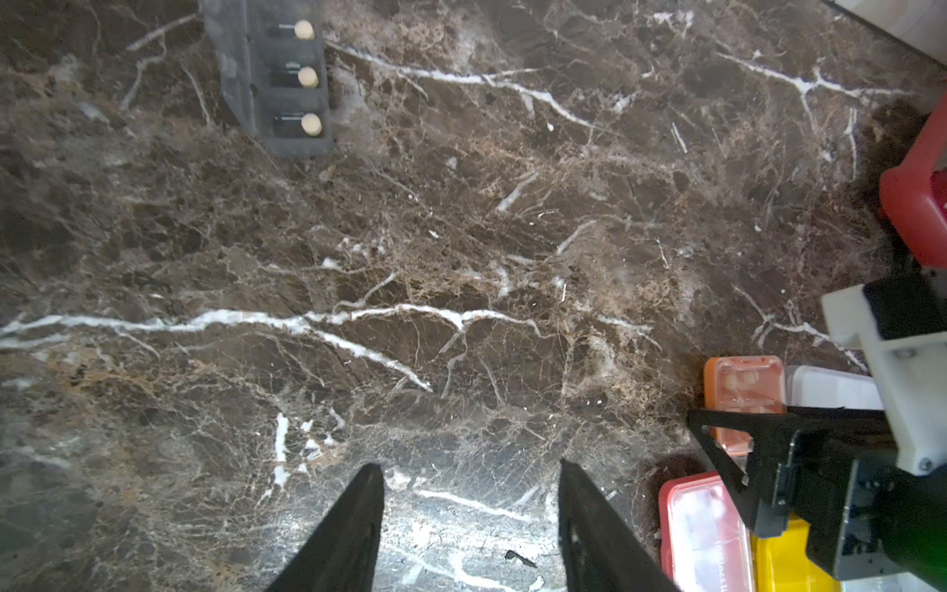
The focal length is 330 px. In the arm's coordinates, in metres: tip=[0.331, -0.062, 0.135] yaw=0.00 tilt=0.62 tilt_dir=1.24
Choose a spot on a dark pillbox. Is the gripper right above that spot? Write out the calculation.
Dark pillbox: pixel (277, 76)
Going straight down, the gripper lands at: (426, 402)
Error right in the picture ≈ -0.096 m
Error up in the picture ≈ 0.194 m
Picture right, in the arm's axes = (cos(yaw), sin(yaw)) = (cos(0.00), sin(0.00)) = (1.000, 0.000)
Picture up, in the arm's axes = (-sin(yaw), cos(yaw)) = (0.000, 1.000)
Move = error right × picture right + error up × picture up = -0.096 × (1.000, 0.000) + 0.194 × (0.000, 1.000) = (-0.096, 0.194) m
New position = tip + move = (0.331, -0.062) + (-0.096, 0.194) = (0.235, 0.132) m
Length of the move = √((-0.096)² + 0.194²) = 0.216 m
Lined up (within 0.02 m)? 0.216 ≥ 0.02, so no
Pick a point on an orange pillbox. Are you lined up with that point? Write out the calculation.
Orange pillbox: pixel (743, 395)
Going straight down, the gripper lands at: (426, 402)
Error right in the picture ≈ 0.241 m
Error up in the picture ≈ -0.004 m
Picture right, in the arm's axes = (cos(yaw), sin(yaw)) = (cos(0.00), sin(0.00)) = (1.000, 0.000)
Picture up, in the arm's axes = (-sin(yaw), cos(yaw)) = (0.000, 1.000)
Move = error right × picture right + error up × picture up = 0.241 × (1.000, 0.000) + (-0.004) × (0.000, 1.000) = (0.241, -0.004) m
New position = tip + move = (0.331, -0.062) + (0.241, -0.004) = (0.572, -0.066) m
Length of the move = √(0.241² + (-0.004)²) = 0.241 m
Lined up (within 0.02 m)? 0.241 ≥ 0.02, so no
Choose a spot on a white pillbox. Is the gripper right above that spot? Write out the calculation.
White pillbox: pixel (829, 389)
Going straight down, the gripper lands at: (426, 402)
Error right in the picture ≈ 0.330 m
Error up in the picture ≈ -0.003 m
Picture right, in the arm's axes = (cos(yaw), sin(yaw)) = (cos(0.00), sin(0.00)) = (1.000, 0.000)
Picture up, in the arm's axes = (-sin(yaw), cos(yaw)) = (0.000, 1.000)
Move = error right × picture right + error up × picture up = 0.330 × (1.000, 0.000) + (-0.003) × (0.000, 1.000) = (0.330, -0.003) m
New position = tip + move = (0.331, -0.062) + (0.330, -0.003) = (0.661, -0.065) m
Length of the move = √(0.330² + (-0.003)²) = 0.330 m
Lined up (within 0.02 m)? 0.330 ≥ 0.02, so no
